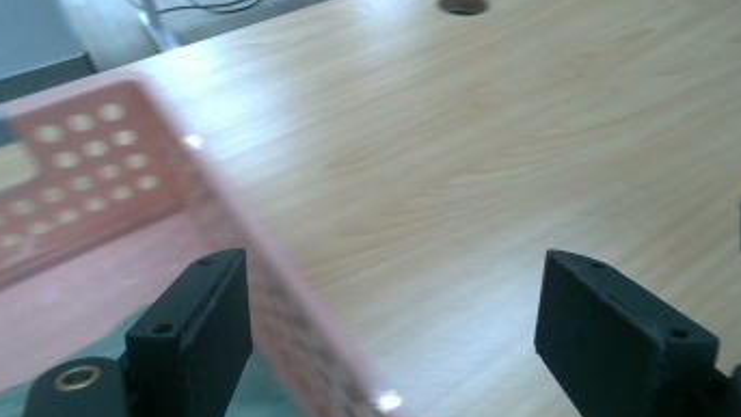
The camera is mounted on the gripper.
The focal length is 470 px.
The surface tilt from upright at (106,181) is 5 degrees.
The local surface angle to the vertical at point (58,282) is 88 degrees.
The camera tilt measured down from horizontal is 46 degrees.
